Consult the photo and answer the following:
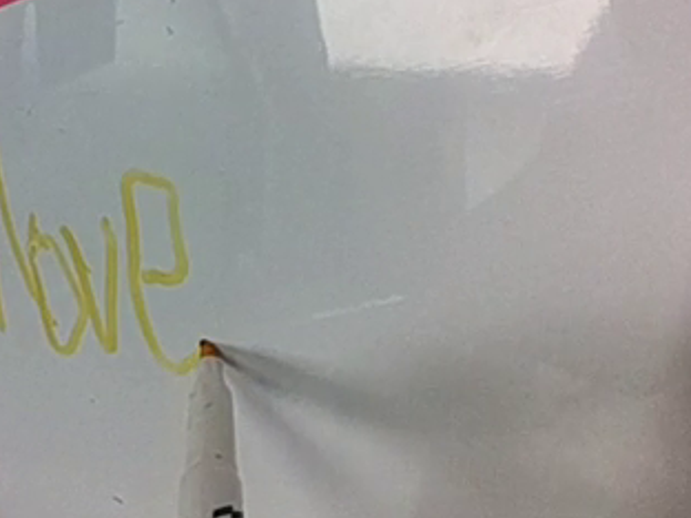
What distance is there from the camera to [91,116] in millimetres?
138

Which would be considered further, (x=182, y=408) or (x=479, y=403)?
(x=182, y=408)

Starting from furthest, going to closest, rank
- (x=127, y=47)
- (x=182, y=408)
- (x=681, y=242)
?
(x=182, y=408) → (x=127, y=47) → (x=681, y=242)

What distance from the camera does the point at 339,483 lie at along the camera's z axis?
0.489 ft

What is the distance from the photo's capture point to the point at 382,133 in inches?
4.67

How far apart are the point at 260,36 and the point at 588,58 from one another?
0.052m

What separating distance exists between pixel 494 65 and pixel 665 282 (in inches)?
1.64

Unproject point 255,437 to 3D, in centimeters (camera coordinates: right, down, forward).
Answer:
(-1.8, 3.7, 15.3)

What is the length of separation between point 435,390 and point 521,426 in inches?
0.65

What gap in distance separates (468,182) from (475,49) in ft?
0.067

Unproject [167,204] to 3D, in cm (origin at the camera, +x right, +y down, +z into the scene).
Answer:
(-3.3, -1.0, 14.0)

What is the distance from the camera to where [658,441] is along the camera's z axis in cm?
11.9

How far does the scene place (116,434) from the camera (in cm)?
17.2

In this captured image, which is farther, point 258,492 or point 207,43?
point 258,492

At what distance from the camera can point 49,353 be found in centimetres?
17.0

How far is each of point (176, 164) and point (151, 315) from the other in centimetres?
3.4

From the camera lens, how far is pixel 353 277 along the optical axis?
0.131 m

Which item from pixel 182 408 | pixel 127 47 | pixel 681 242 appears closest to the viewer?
pixel 681 242

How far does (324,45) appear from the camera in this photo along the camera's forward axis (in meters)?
0.116

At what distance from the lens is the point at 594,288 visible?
0.115 m

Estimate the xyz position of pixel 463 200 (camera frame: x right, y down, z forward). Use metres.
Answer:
(0.018, -0.009, 0.118)
